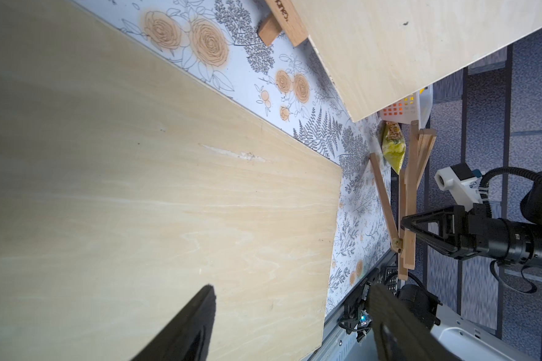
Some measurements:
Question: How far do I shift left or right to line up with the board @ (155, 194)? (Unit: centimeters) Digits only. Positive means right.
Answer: -10.5

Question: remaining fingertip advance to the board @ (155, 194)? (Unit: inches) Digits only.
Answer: 3.0

